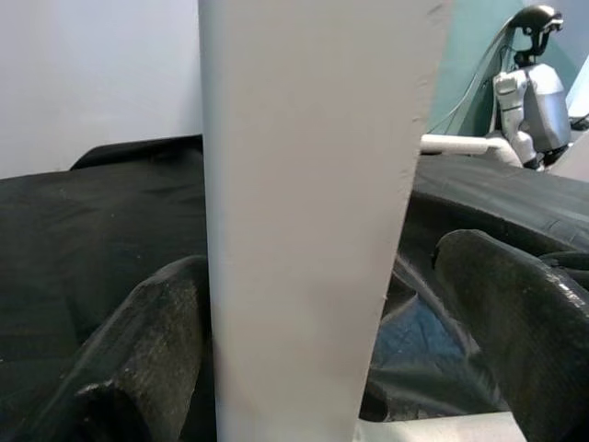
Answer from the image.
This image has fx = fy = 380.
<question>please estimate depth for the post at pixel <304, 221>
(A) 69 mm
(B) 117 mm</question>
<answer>(A) 69 mm</answer>
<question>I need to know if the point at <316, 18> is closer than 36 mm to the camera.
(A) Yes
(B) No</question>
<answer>(B) No</answer>
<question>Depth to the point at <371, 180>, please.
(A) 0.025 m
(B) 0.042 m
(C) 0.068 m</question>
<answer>(C) 0.068 m</answer>
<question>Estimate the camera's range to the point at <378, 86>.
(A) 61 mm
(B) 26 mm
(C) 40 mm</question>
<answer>(A) 61 mm</answer>
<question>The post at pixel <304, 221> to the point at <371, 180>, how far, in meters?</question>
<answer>0.014 m</answer>
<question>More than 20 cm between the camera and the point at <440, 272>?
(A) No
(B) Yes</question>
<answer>(A) No</answer>
